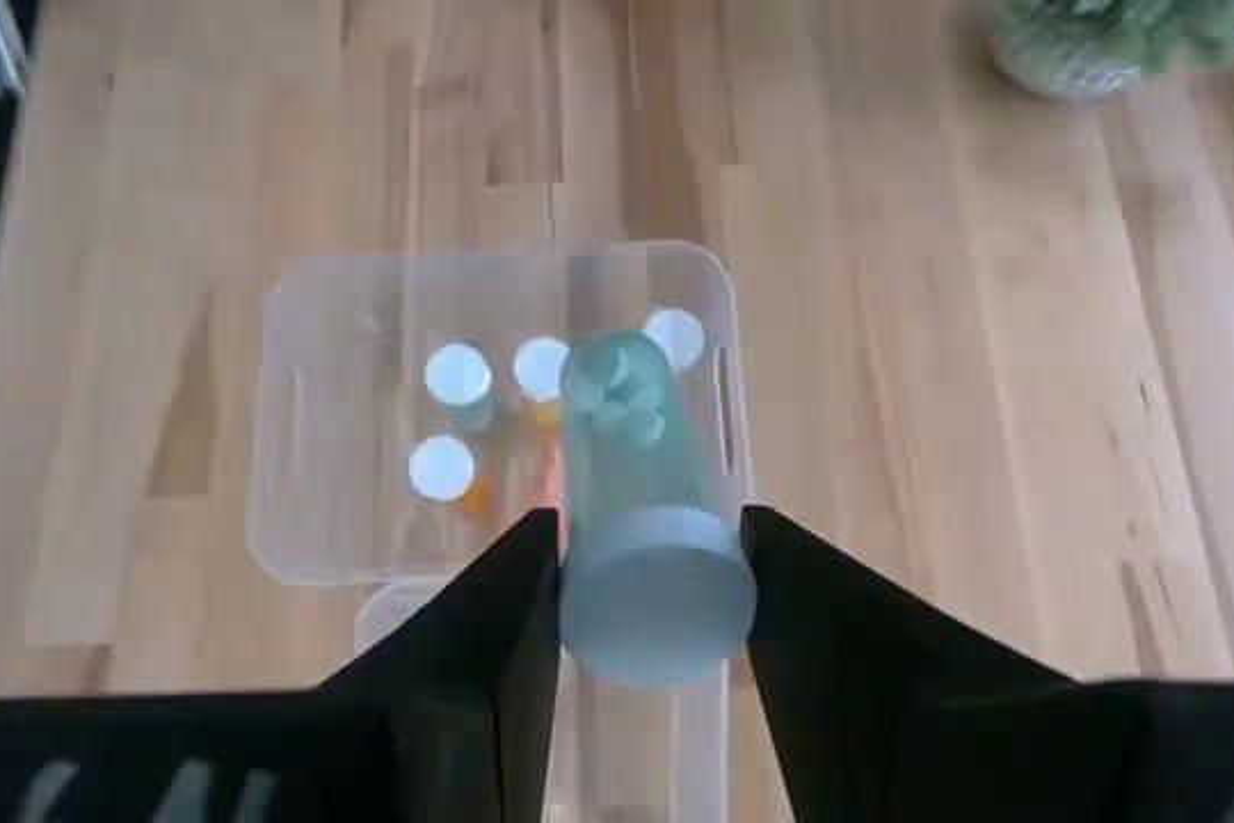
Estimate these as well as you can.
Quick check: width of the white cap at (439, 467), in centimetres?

2.6 centimetres

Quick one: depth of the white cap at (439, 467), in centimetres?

30.3 centimetres

